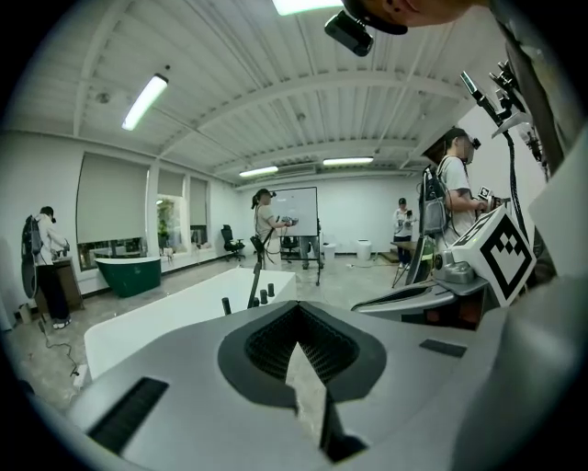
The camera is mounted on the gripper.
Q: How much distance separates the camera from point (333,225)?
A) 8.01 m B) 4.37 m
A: B
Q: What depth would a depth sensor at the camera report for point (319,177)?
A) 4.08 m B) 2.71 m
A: A
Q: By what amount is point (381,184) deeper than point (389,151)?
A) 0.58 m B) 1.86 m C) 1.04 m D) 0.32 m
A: C
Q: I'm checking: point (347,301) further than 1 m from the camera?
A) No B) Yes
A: B
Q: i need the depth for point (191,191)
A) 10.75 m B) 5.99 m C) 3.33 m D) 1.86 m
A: C
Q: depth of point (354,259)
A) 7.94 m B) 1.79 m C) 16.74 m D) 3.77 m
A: D
